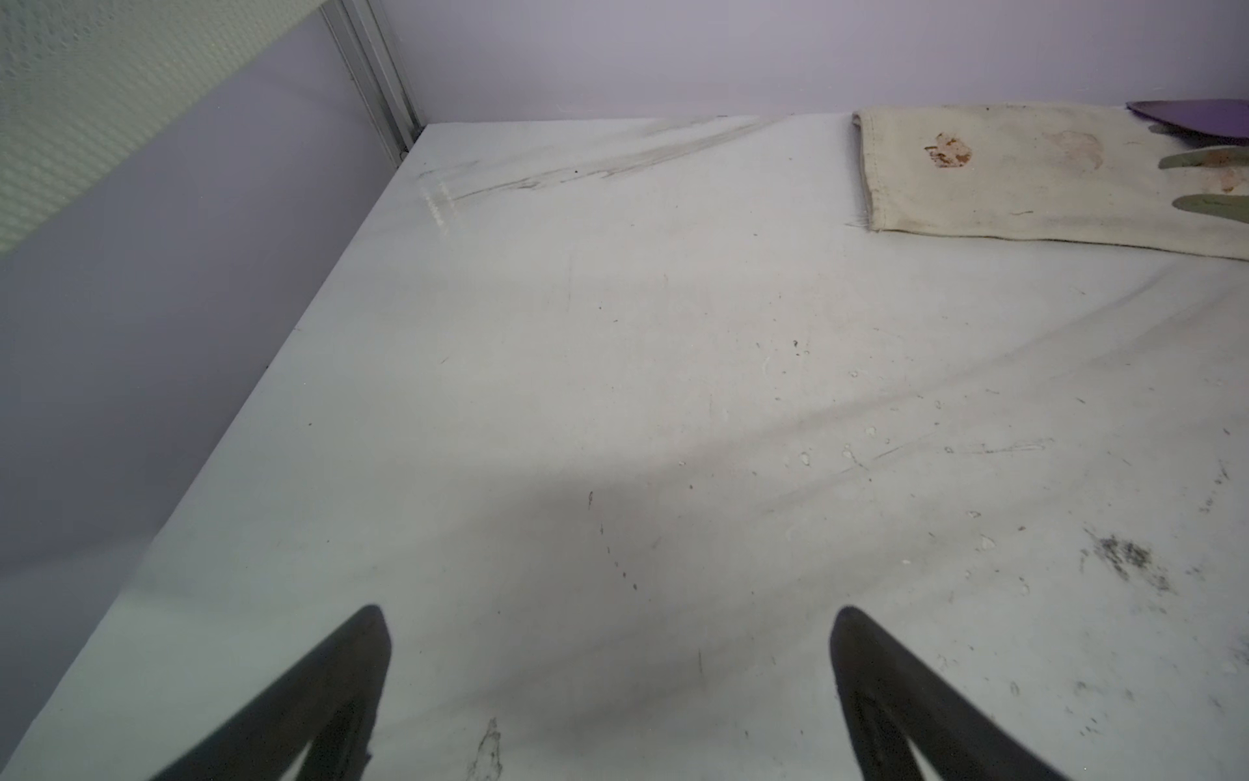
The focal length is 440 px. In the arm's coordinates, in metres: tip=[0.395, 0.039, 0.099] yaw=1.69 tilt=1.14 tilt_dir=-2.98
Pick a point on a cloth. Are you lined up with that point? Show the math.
Cloth: at (1047, 169)
Where the gripper would land if lowered vertically: (632, 687)
Error right in the picture ≈ 0.266 m
Error up in the picture ≈ 0.241 m
Picture right, in the arm's axes = (cos(yaw), sin(yaw)) = (cos(1.69), sin(1.69)) = (-0.119, 0.993)
Picture up, in the arm's axes = (-sin(yaw), cos(yaw)) = (-0.993, -0.119)
Move = error right · picture right + error up · picture up = 0.266 · (-0.119, 0.993) + 0.241 · (-0.993, -0.119) = (-0.271, 0.235) m
New position = tip + move = (0.395, 0.039) + (-0.271, 0.235) = (0.124, 0.274) m
Distance to move = √((-0.271)² + 0.235²) = 0.359 m
Lined up (within 0.02 m)? 0.359 ≥ 0.02, so no
